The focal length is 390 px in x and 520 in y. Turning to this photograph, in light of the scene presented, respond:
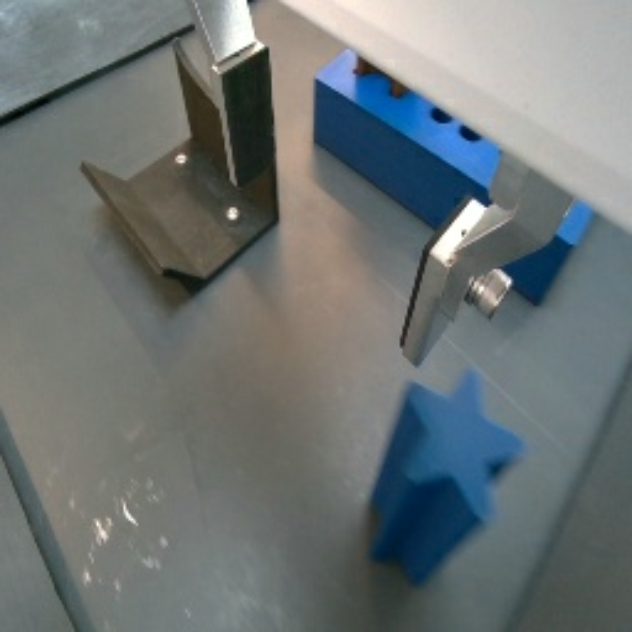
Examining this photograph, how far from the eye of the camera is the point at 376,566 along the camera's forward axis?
0.208m

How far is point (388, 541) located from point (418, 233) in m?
0.199

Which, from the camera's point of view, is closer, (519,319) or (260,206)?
(519,319)

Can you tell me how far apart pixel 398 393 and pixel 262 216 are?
15.4 cm

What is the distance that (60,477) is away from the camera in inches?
9.06

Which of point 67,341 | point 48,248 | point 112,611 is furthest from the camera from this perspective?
point 48,248

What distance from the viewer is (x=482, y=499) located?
12.6 centimetres

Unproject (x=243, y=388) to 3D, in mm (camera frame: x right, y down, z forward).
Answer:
(-44, 36, 256)

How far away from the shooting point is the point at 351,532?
0.216 m

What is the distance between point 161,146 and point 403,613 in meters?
0.353

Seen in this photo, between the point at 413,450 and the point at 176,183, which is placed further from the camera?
the point at 176,183

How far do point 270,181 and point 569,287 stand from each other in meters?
0.239

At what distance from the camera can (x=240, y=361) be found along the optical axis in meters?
0.266

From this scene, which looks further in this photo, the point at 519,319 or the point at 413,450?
the point at 519,319

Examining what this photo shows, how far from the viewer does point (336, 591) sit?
0.203 metres

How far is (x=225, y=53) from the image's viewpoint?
0.437 ft

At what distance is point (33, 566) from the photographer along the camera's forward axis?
196 millimetres

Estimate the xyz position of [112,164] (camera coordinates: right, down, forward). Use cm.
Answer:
(-18.6, -10.8, 36.1)

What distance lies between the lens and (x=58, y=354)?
0.880 feet

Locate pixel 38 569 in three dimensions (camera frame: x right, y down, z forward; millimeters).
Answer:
(-139, 97, 196)

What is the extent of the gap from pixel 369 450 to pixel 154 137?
0.308m

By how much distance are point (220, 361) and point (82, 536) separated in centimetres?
10.9

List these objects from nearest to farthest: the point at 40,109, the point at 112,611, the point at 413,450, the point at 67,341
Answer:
1. the point at 413,450
2. the point at 112,611
3. the point at 67,341
4. the point at 40,109
